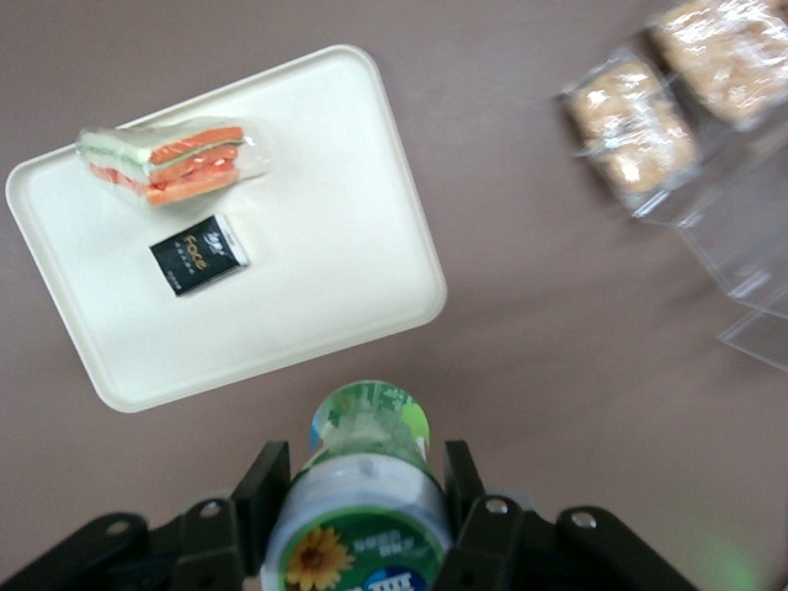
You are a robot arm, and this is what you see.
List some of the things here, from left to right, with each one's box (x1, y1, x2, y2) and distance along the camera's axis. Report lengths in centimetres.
white rectangular tray: [6, 46, 446, 411]; 45.8 cm
wrapped sandwich: [76, 118, 268, 206]; 37.3 cm
small black packet: [150, 214, 249, 296]; 43.6 cm
clear plastic container: [261, 382, 452, 591]; 12.2 cm
plastic-wrapped bread: [568, 55, 697, 196]; 38.2 cm
plastic-wrapped bread: [651, 0, 788, 128]; 37.4 cm
clear plastic container: [676, 124, 788, 369]; 43.7 cm

